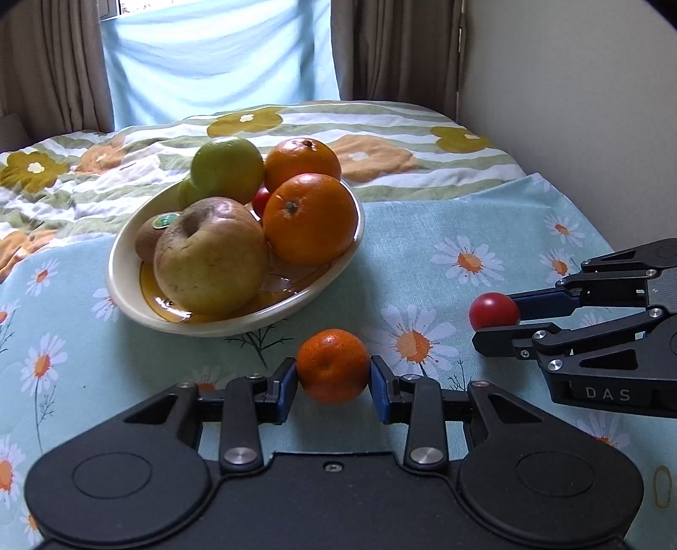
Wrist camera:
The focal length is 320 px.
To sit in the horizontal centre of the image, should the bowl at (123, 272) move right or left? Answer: Right
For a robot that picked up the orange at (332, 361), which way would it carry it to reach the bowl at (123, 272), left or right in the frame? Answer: Left
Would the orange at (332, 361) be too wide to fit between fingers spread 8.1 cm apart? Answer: Nope
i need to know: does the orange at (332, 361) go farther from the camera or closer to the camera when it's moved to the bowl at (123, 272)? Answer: Farther
